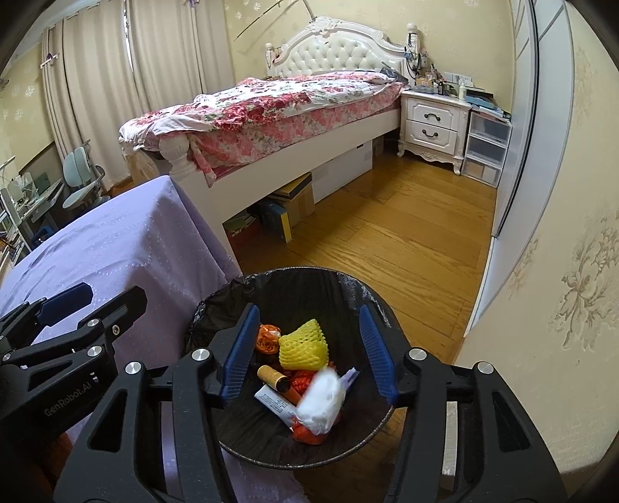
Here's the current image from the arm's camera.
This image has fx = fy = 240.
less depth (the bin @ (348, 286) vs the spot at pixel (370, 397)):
the spot at pixel (370, 397)
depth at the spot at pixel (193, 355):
7.1 centimeters
